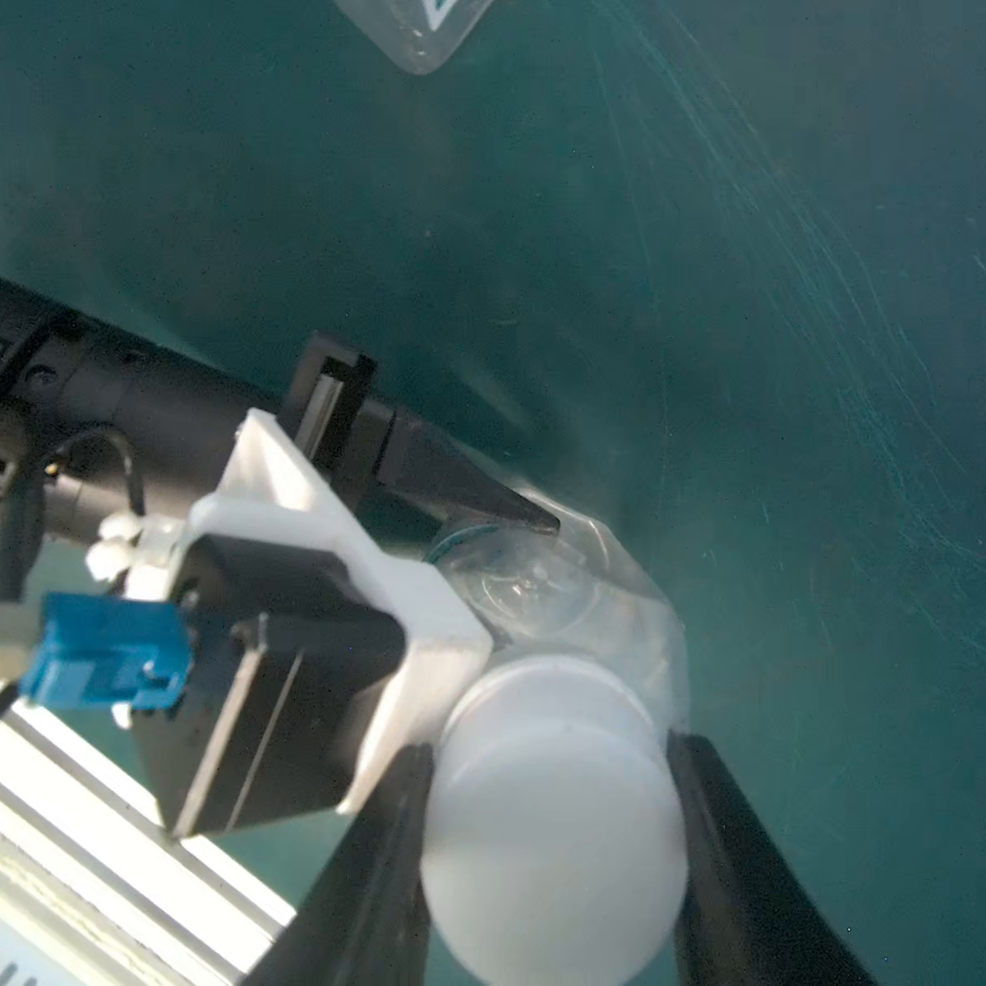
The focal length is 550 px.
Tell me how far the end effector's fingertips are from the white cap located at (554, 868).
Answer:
About 0.015 m straight-line.
